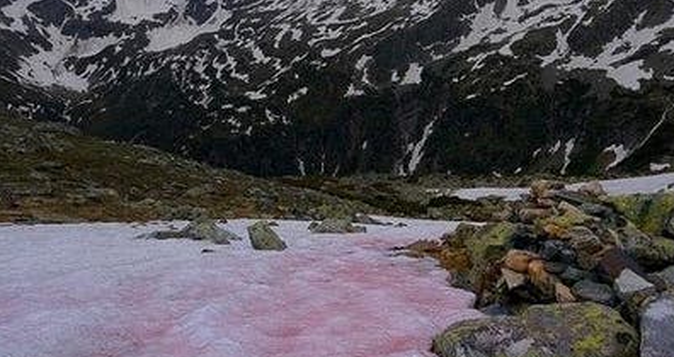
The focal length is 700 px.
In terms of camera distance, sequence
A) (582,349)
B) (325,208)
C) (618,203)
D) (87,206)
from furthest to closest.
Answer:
(325,208) > (87,206) > (618,203) > (582,349)

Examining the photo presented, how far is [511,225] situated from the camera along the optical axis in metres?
20.8

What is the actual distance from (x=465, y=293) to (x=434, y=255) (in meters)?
5.76

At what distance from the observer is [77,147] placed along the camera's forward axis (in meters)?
64.5

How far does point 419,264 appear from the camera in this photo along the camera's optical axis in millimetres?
21460

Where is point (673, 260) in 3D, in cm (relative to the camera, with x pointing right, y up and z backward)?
(873, -215, -1757)

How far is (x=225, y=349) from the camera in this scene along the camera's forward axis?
11825 millimetres

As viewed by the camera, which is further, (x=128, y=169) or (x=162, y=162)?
(x=162, y=162)

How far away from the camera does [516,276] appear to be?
15253 millimetres

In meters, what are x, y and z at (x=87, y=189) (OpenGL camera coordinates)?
(-14.81, -0.73, -42.19)

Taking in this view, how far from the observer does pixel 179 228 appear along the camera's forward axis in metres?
27.8

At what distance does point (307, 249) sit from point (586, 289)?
11.8 metres

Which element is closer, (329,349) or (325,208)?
(329,349)

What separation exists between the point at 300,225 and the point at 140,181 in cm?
2291

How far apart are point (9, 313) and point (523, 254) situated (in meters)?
11.1

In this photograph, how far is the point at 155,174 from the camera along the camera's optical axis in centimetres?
5628

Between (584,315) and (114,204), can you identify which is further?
(114,204)

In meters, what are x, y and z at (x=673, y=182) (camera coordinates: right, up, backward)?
(37.24, -0.50, -75.48)

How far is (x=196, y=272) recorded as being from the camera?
17915 mm

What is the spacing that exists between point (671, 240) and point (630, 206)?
426 cm

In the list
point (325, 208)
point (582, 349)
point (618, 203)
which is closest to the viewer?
point (582, 349)

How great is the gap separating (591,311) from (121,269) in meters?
11.6

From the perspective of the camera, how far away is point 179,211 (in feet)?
122
